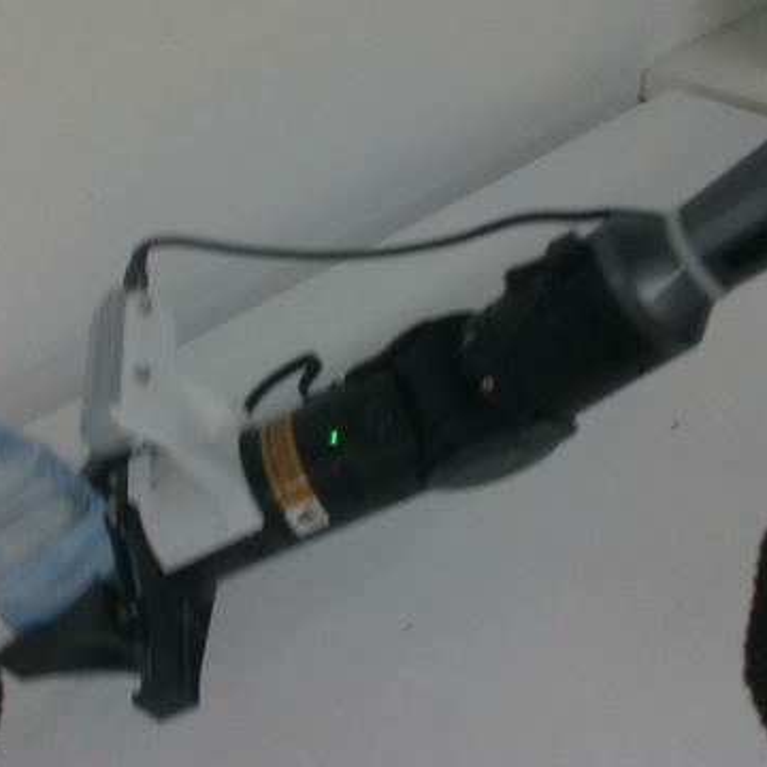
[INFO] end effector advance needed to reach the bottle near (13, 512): 23.1 centimetres
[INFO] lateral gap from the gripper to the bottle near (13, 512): left by 12.6 centimetres
